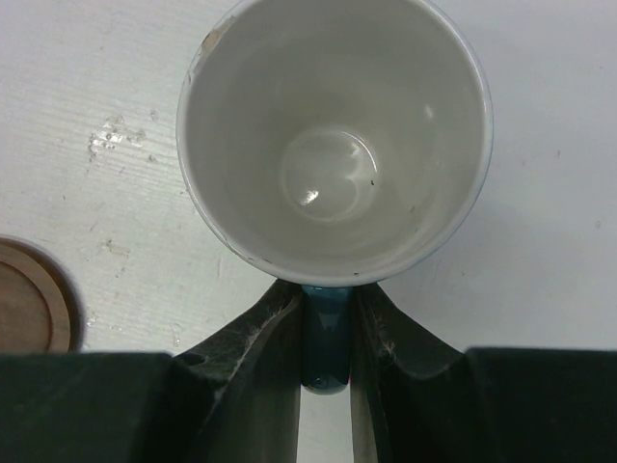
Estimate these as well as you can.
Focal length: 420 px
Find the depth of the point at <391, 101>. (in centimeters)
13.7 centimeters
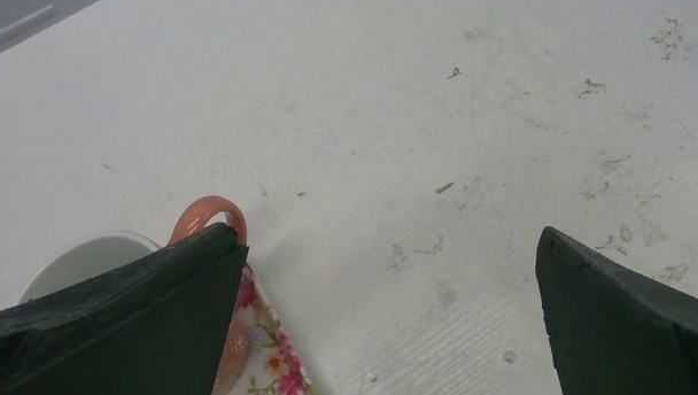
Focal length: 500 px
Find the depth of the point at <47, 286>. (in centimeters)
24.1 centimeters
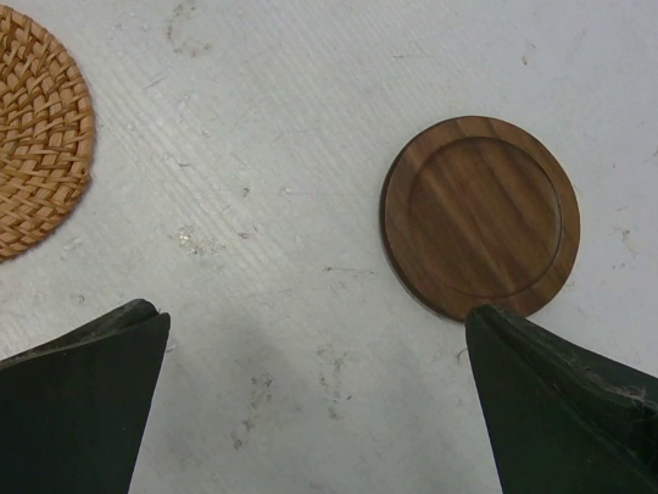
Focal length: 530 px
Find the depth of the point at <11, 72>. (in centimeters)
19.8 centimeters
